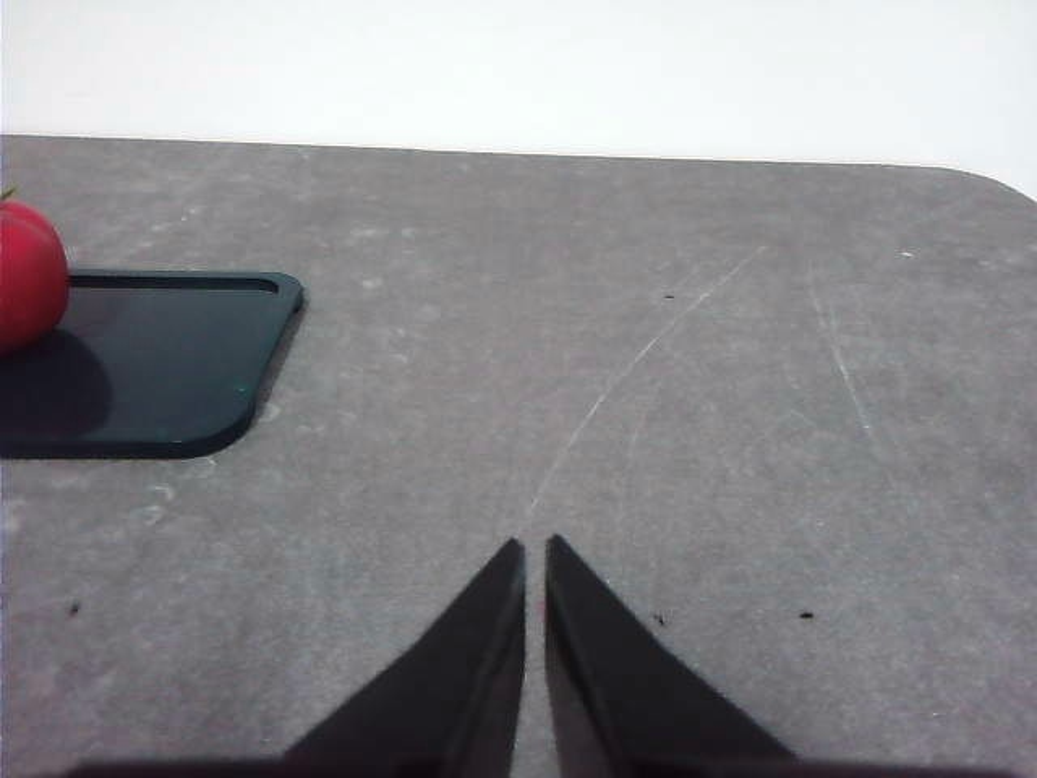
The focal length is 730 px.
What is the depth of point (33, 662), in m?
0.23
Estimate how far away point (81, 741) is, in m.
0.21
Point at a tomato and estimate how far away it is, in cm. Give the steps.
Location: (34, 268)
Edge pixels: (34, 209), (34, 341)
Size in pixels = 341 − 209 = 132 px
Physical size ≈ 6.2 cm
Distance = focal length × physical size / size in pixels = 730 × 6.2 / 132 = 34.3 cm
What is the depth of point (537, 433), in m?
0.34
